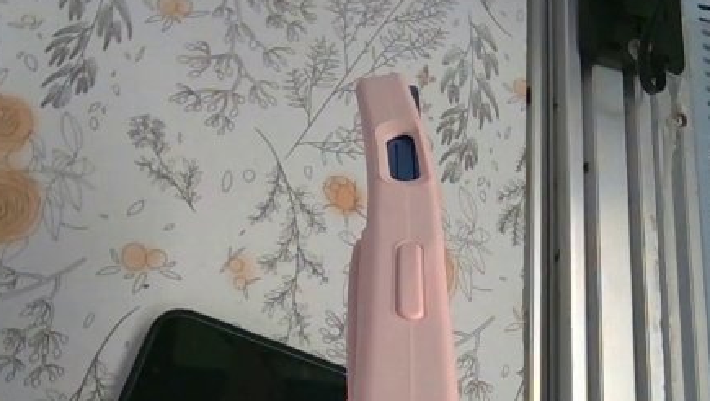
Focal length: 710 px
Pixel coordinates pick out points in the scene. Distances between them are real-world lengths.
### how far between the spot at pixel (279, 131) and the spot at pixel (617, 211)
As the crow flies, the spot at pixel (279, 131) to the spot at pixel (617, 211) is 20.0cm.

### Say the depth of the spot at pixel (193, 351).
The spot at pixel (193, 351) sits 31.2cm from the camera.

### What distance is the spot at pixel (516, 118) from the camera at?
The spot at pixel (516, 118) has a depth from the camera of 41.7cm.

